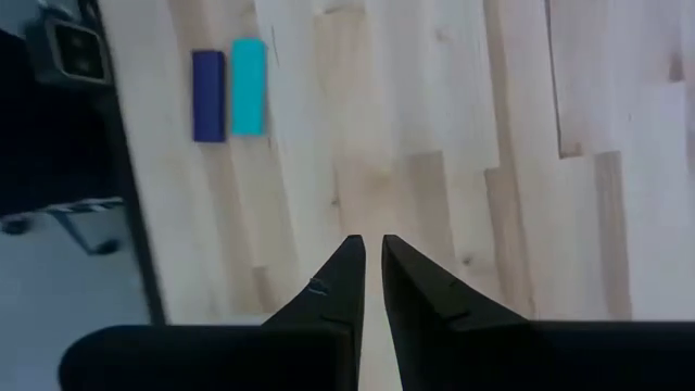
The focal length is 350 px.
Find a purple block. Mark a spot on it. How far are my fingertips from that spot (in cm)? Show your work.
Where the fingertips would meet: pixel (380, 253), depth ≈ 10.9 cm
Purple block: pixel (209, 59), depth ≈ 28.6 cm
Forward = object depth − fingertip depth = 28.6 − 10.9 = 17.7 cm
Right of the fingertips ≈ -12.2 cm
Down from the fingertips ≈ -12.8 cm
Distance = √(forward² + right² + down²) = √(17.7² + (-12.2)² + (-12.8)²) = 25.0 cm
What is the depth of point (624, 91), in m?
0.259
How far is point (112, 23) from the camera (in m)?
0.309
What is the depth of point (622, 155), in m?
0.266
